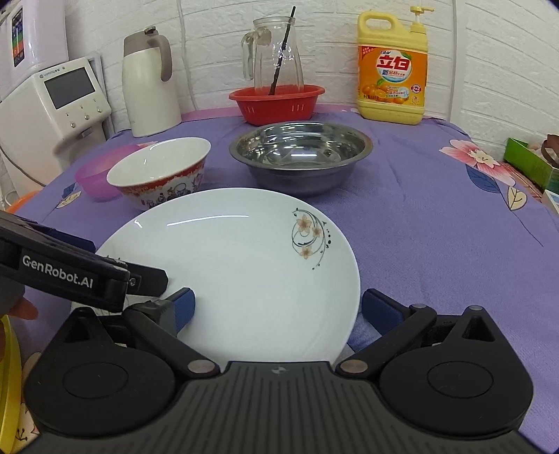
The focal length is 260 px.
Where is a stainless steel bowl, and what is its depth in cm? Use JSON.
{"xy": [293, 158], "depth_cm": 29.1}
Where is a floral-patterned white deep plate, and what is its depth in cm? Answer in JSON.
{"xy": [270, 271], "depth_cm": 16.2}
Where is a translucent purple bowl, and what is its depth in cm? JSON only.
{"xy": [94, 167], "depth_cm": 29.9}
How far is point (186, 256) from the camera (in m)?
0.179
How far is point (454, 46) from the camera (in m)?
0.401
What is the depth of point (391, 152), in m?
0.333
